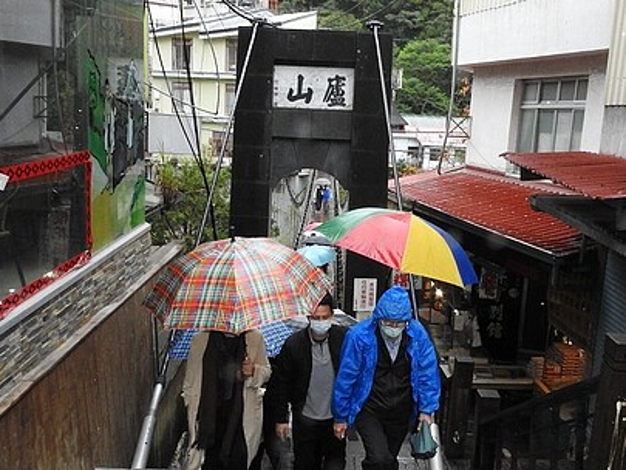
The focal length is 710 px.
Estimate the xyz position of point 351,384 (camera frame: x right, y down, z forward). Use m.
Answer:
(0.28, 1.07, 5.04)

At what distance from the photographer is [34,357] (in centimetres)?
590

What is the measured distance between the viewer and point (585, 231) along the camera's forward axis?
8.24 meters

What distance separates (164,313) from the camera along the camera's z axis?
5.07 meters

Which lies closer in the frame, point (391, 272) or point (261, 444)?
point (261, 444)

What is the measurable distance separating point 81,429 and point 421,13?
127ft

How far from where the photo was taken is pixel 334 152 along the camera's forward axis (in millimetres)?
10404

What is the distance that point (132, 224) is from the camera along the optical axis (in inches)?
385

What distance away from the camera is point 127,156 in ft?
30.6

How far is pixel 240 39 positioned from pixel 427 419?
6677 millimetres

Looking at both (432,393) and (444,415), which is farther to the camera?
(444,415)

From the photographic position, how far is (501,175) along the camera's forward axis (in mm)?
15445

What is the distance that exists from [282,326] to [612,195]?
3.51 metres

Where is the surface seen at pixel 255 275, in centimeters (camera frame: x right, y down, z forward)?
(-41, 30, 509)

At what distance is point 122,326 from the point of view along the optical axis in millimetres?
8642

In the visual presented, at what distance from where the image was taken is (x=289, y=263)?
17.7 ft

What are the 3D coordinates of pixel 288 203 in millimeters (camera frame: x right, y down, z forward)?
(-1128, -1435, 32501)

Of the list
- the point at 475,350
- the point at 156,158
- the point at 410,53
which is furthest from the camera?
the point at 410,53

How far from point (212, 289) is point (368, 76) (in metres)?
6.00

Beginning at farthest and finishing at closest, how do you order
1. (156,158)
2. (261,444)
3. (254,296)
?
1. (156,158)
2. (261,444)
3. (254,296)

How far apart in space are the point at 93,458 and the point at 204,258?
2969mm

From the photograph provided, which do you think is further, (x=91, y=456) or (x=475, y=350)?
(x=475, y=350)

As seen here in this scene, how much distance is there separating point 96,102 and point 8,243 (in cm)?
269
